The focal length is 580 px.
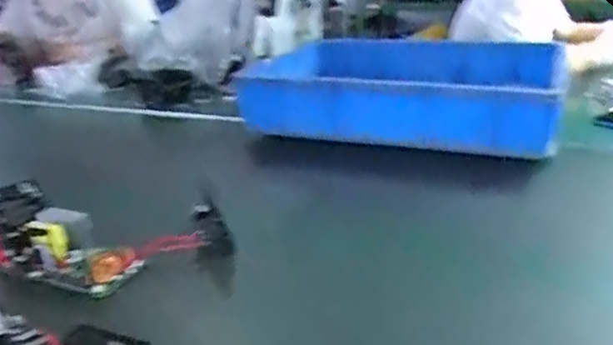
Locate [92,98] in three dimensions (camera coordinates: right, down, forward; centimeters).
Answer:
(-62.0, -21.3, 168.2)

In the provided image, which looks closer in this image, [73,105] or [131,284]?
[131,284]

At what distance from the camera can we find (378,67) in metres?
1.335

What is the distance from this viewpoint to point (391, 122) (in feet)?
3.426

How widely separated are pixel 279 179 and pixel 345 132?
15.0 cm

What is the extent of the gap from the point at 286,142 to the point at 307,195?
0.113 meters

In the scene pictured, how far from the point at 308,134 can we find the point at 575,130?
22.96 inches

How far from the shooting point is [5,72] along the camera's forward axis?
200.4 centimetres

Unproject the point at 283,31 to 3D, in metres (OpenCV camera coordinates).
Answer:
(-0.070, -0.434, 1.789)

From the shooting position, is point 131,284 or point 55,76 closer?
point 131,284

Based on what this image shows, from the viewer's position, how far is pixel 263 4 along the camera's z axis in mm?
1711

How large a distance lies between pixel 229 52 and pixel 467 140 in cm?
69.8

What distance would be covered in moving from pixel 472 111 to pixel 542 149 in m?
0.138

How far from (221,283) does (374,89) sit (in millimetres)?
433

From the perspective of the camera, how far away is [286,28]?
1785 mm

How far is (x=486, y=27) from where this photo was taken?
1.483 m

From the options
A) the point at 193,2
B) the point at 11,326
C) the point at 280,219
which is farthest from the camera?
the point at 193,2

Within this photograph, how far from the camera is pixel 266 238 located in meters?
1.126

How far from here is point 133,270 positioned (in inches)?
29.76

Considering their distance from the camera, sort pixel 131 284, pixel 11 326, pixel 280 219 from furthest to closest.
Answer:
pixel 280 219, pixel 131 284, pixel 11 326

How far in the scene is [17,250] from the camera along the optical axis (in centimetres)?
82.3

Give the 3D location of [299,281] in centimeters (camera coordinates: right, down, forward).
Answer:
(-1.4, 21.7, 115.9)

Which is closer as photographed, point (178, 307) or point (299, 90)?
point (178, 307)
